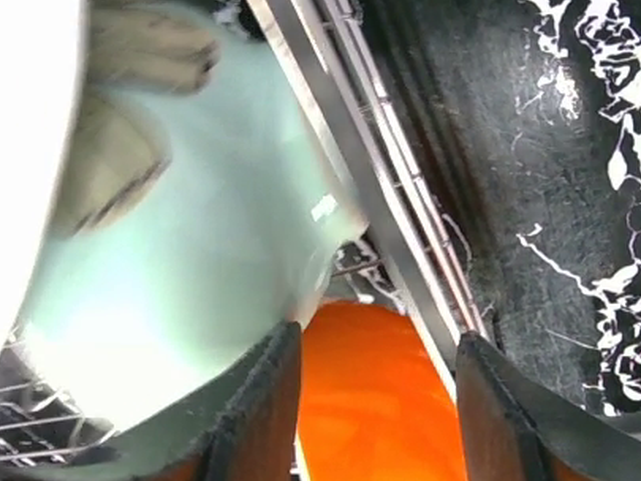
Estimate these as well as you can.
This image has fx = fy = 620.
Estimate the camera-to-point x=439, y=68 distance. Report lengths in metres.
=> 0.217
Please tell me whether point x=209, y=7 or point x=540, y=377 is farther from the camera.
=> point x=540, y=377
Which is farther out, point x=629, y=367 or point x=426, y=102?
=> point x=629, y=367
